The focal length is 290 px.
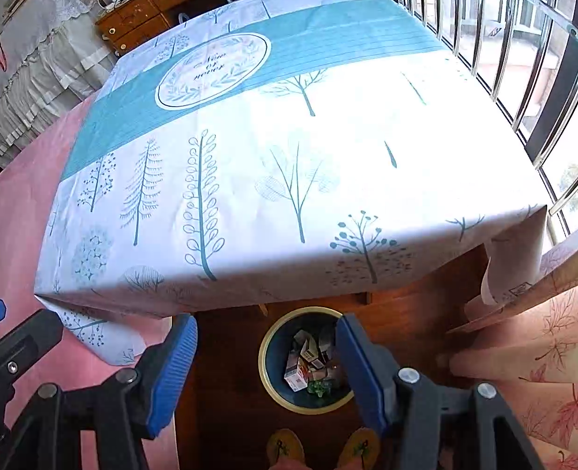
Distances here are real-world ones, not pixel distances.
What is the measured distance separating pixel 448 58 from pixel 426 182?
8.21 inches

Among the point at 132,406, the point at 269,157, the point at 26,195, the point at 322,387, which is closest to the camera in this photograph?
the point at 132,406

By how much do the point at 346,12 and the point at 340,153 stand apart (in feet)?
1.064

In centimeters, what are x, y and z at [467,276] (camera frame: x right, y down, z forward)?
(56.5, 12.3, 76.6)

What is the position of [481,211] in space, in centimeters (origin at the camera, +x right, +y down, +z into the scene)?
(16.0, -2.0, 19.7)

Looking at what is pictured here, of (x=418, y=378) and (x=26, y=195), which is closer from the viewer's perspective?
(x=418, y=378)

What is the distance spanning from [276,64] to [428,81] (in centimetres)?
19.9

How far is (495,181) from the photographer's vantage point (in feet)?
0.663

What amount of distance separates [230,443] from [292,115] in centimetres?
93.6

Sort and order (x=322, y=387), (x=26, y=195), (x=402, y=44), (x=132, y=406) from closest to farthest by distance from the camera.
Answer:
(x=132, y=406)
(x=402, y=44)
(x=322, y=387)
(x=26, y=195)

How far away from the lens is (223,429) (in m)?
0.759

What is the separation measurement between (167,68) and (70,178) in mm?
267

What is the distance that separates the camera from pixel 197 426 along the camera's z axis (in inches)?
30.05

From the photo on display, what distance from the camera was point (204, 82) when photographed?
0.368 meters

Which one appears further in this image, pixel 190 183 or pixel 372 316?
pixel 372 316

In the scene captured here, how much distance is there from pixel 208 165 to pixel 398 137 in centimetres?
19.5

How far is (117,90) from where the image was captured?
46.9 centimetres

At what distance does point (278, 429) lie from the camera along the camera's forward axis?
28.73 inches

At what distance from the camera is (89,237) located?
1.005 ft

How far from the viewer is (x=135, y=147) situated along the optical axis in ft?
1.150

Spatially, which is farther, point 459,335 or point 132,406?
point 459,335

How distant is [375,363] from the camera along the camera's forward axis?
3.25 inches

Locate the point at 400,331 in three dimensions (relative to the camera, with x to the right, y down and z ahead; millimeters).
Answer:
(332, 279, 763)
